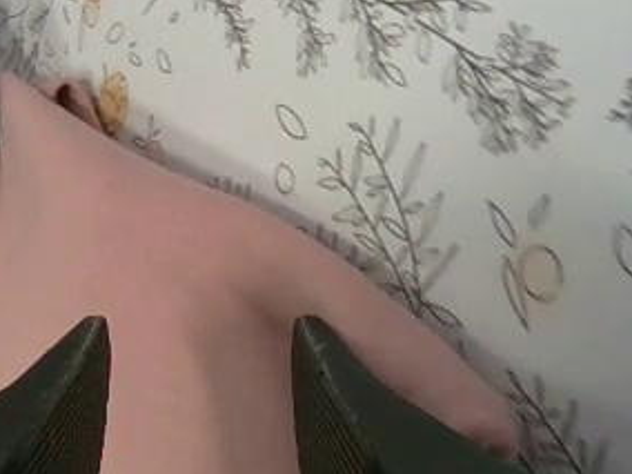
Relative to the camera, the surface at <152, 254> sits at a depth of 18 centimeters.
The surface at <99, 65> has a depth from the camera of 24 centimeters.
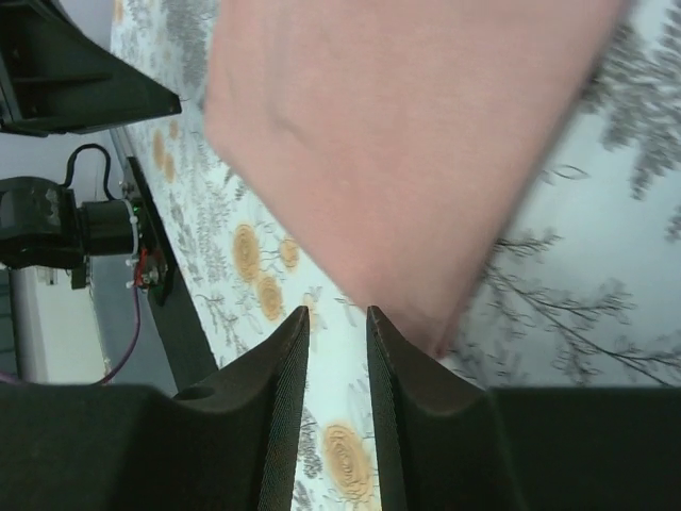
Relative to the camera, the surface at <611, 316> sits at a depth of 11 centimeters.
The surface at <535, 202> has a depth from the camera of 13 centimeters.
